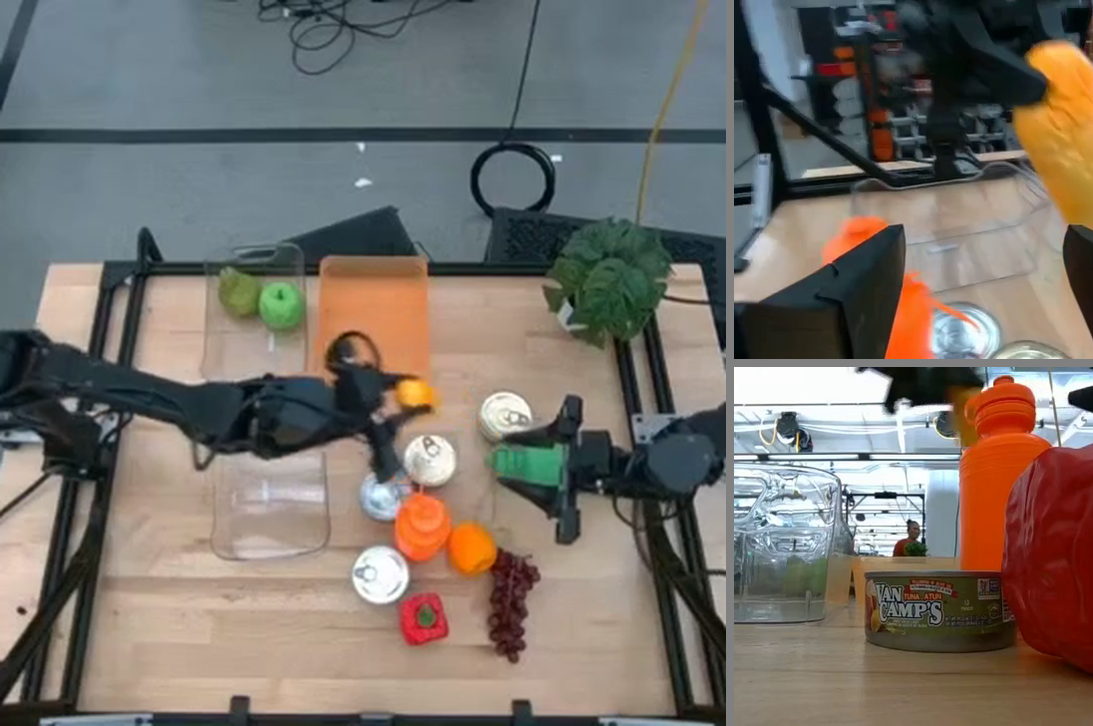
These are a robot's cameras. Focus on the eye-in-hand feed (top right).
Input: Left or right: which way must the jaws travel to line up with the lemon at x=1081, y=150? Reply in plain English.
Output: Relative to the end effector, the lemon at x=1081, y=150 falls on the right.
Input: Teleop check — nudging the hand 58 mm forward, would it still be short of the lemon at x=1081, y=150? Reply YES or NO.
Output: YES
